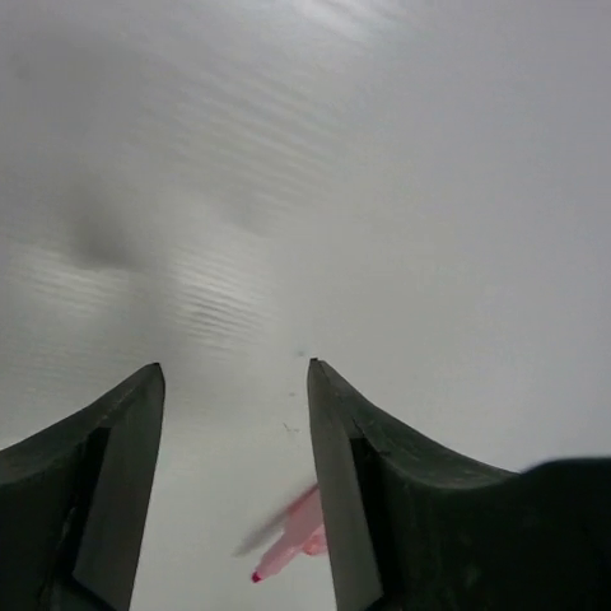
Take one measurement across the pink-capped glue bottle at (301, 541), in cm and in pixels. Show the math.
True span: about 2.5 cm
Edge pixels: (283, 532), (322, 553)
Span in the image = sqrt((322 - 283)^2 + (553 - 532)^2) = 44 px
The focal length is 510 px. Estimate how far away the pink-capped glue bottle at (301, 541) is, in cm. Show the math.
Distance = focal length * true span / span in the image = 510 * 2.5 / 44 = 29.0 cm
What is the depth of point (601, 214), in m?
0.223
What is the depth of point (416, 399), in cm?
25.3
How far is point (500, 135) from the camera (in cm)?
18.9
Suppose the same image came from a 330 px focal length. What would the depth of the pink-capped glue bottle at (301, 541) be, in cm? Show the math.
Distance = focal length * true span / span in the image = 330 * 2.5 / 44 = 18.8 cm
